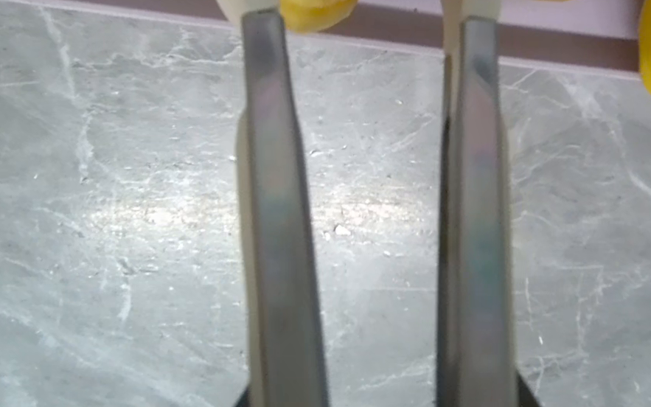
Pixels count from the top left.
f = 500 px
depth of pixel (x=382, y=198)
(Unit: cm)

19.2 cm

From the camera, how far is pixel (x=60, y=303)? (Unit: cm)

21.6 cm

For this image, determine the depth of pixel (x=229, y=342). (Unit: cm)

22.3 cm

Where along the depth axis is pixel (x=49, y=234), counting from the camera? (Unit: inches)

8.0 in

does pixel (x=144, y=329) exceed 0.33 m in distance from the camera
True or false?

false

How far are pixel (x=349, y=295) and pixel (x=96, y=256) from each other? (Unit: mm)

98 mm

